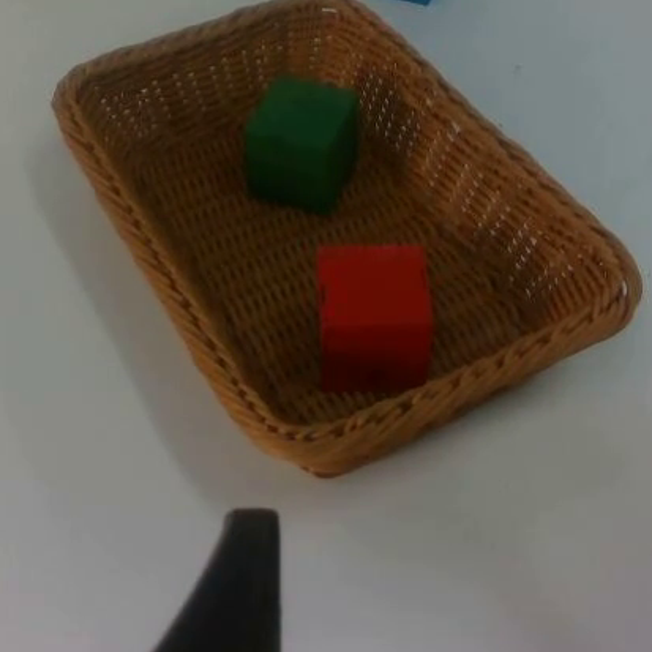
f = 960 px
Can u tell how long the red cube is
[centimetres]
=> about 6.7 cm
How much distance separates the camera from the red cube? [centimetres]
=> about 43.4 cm
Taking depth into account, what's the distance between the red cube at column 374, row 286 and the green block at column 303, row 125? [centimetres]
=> about 11.7 cm
